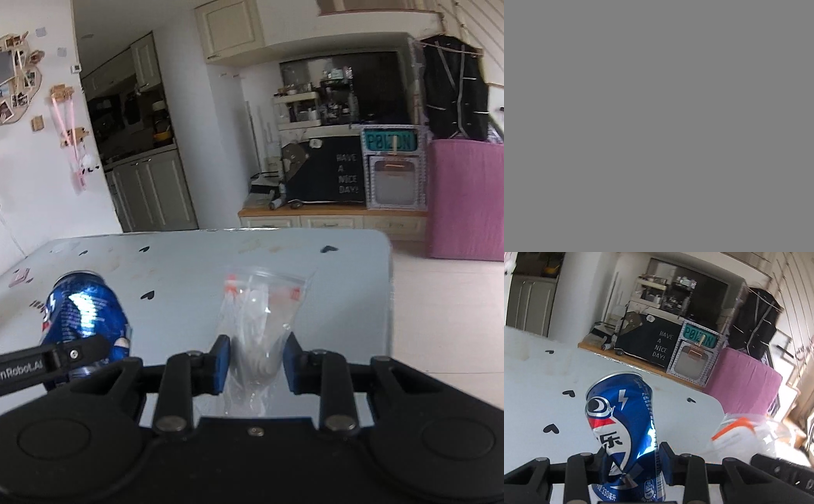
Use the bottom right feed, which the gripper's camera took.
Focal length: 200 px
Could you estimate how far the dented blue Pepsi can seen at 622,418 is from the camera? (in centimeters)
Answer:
12.6 cm.
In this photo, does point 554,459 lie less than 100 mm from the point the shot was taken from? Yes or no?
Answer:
No.
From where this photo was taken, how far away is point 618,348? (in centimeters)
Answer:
215.2 cm.
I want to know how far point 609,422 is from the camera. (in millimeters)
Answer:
123 mm.
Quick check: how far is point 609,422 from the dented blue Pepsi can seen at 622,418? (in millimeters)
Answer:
9 mm.
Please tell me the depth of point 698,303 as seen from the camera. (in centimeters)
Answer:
219.4 cm.
